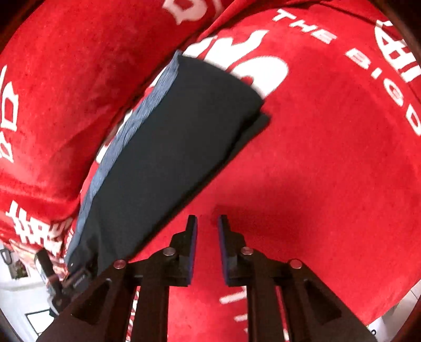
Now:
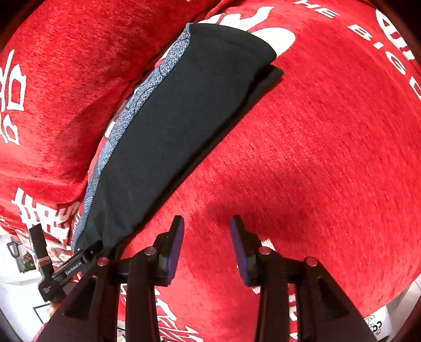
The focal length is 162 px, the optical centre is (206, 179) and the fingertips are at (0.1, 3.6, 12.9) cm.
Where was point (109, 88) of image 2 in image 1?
[99, 115]
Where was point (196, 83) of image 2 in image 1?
[182, 121]
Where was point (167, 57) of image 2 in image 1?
[155, 86]
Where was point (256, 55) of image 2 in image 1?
[240, 101]
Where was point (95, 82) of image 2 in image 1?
[85, 109]
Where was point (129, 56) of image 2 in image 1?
[119, 83]
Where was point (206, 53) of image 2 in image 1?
[193, 91]
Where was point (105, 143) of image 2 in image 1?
[97, 169]
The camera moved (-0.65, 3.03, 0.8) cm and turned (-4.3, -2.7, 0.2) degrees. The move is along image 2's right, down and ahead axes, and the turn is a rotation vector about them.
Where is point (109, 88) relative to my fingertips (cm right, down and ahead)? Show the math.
Match in image 1: (99, 115)
Lens distortion: too large to triangulate
Depth: about 20.5 cm
Right of the camera: about -16.4 cm
Down from the camera: about -15.3 cm
From the fingertips = (right, down, depth) - fingertips = (-16.4, -15.3, 20.5) - (0.1, 3.6, 12.9) = (-16.5, -18.9, 7.6) cm
Between the fingers? no
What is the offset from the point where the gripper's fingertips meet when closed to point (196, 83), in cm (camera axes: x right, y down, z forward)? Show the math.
Match in image 1: (182, 121)
Lens distortion: too large to triangulate
Depth: about 15.2 cm
Right of the camera: about -1.1 cm
Down from the camera: about -10.3 cm
From the fingertips = (right, down, depth) - fingertips = (-1.1, -10.3, 15.2) - (0.1, 3.6, 12.9) = (-1.2, -13.9, 2.3) cm
Between the fingers? no
